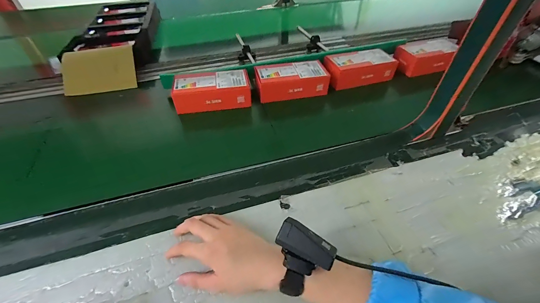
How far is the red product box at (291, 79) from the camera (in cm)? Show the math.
Endpoints: (255, 83), (330, 75)
Physical size: about 20.0 cm
Size in pixels = sqrt((330 - 255)^2 + (83 - 75)^2) = 75 px
Focal length: about 250 px
Distance from the camera = focal length * physical size / size in pixels = 250 * 20.0 / 75 = 66.7 cm
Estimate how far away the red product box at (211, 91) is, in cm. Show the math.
Endpoints: (170, 95), (250, 87)
Physical size: about 20.0 cm
Size in pixels = sqrt((250 - 170)^2 + (95 - 87)^2) = 80 px
Distance from the camera = focal length * physical size / size in pixels = 250 * 20.0 / 80 = 62.5 cm
